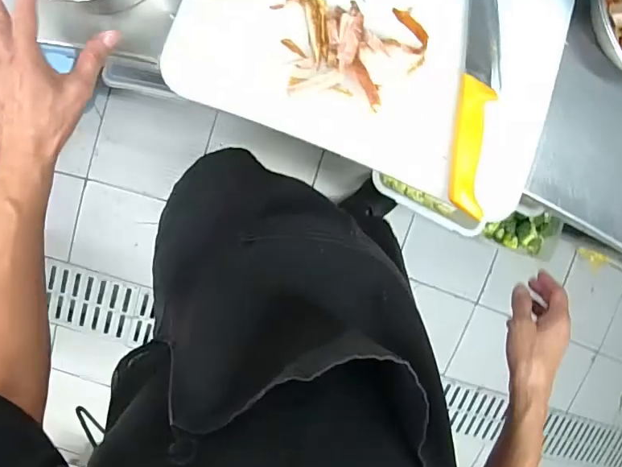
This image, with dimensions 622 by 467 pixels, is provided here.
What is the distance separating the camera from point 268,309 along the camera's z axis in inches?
15.04

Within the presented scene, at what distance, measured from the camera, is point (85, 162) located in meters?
1.270

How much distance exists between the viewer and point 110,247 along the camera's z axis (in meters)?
1.323

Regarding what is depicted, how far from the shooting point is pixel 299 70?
1.502 feet

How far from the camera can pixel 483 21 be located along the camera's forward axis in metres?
0.471

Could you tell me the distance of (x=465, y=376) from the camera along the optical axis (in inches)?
60.59

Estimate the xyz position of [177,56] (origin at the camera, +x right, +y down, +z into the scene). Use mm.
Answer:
(-121, -175, 447)

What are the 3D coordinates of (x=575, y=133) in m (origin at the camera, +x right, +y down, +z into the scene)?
(0.334, -0.133, 0.547)

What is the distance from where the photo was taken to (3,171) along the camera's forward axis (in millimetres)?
346

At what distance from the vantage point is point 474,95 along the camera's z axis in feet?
1.539

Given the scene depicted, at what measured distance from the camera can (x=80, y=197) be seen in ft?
4.253

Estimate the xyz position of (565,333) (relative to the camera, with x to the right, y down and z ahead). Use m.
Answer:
(0.270, 0.091, 0.459)
